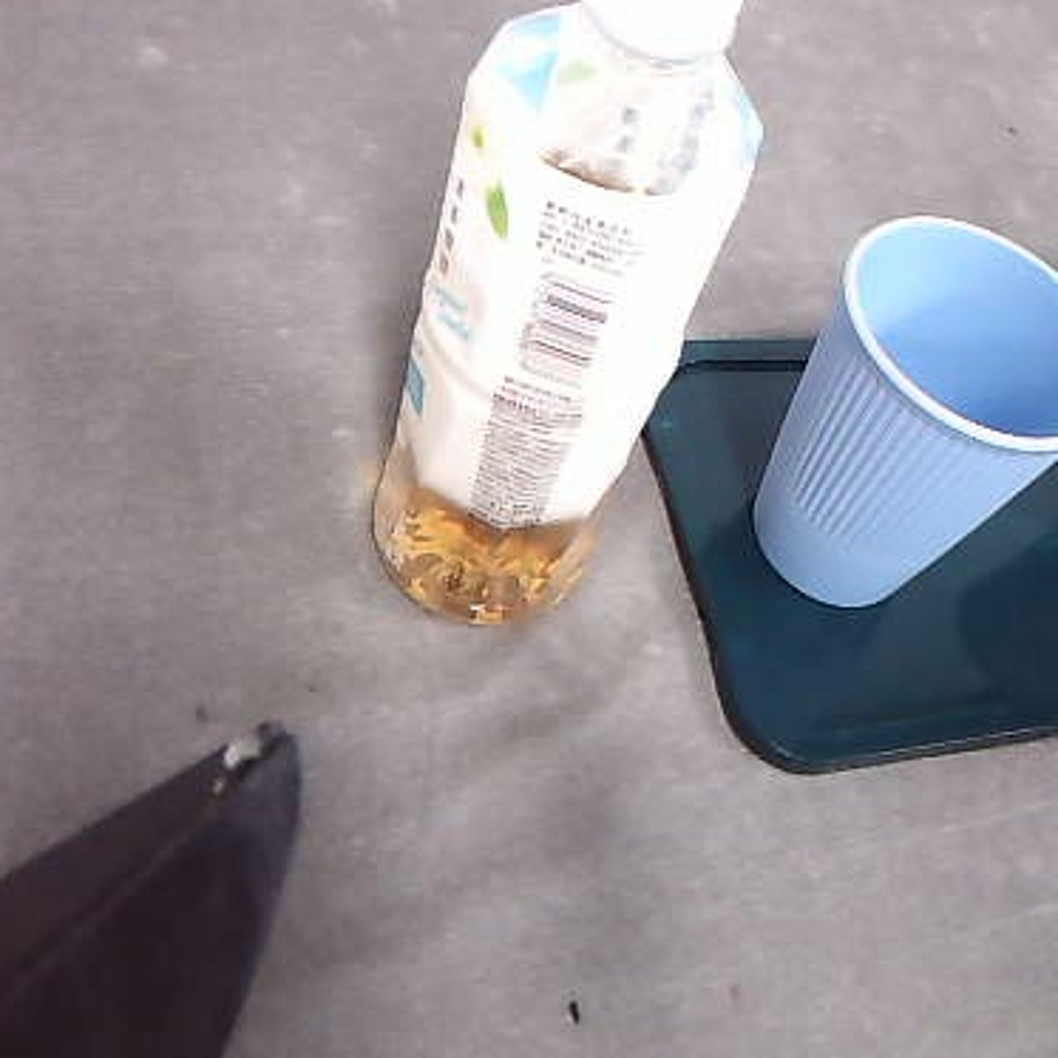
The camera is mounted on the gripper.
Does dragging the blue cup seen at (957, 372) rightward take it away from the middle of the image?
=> Yes.
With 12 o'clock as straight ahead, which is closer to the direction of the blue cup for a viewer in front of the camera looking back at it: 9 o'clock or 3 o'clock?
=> 9 o'clock.
